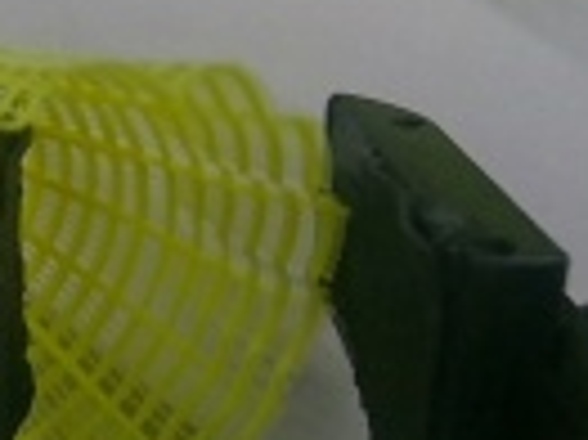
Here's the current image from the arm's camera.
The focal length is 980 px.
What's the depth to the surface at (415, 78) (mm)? 144 mm
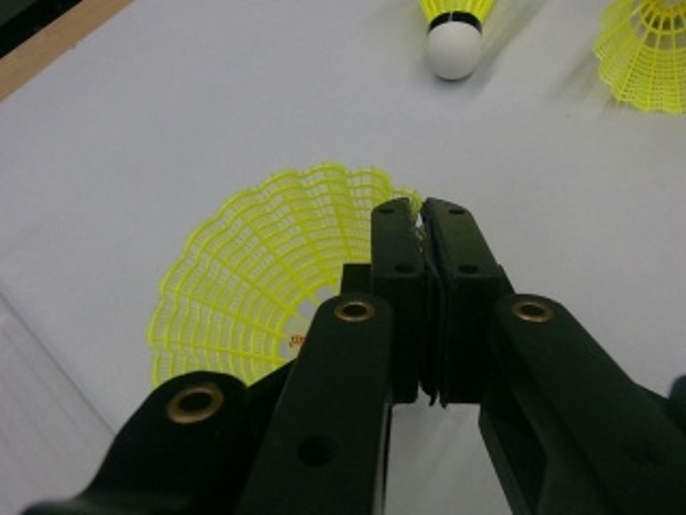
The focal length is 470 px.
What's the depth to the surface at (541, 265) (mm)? 169 mm
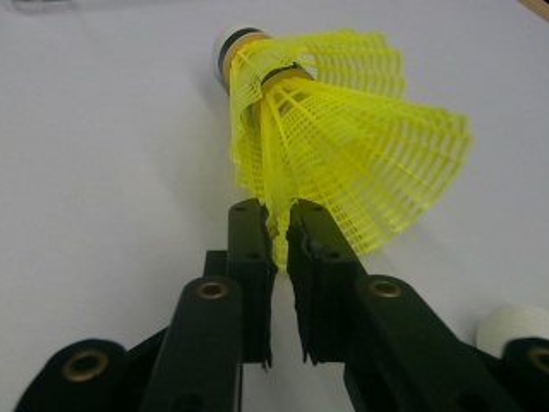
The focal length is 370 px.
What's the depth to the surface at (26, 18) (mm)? 162 mm
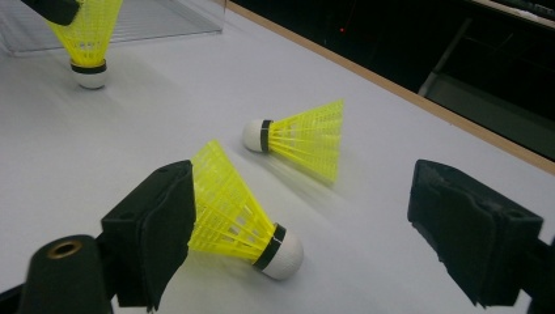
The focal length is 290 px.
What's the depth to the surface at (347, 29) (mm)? 1865 mm
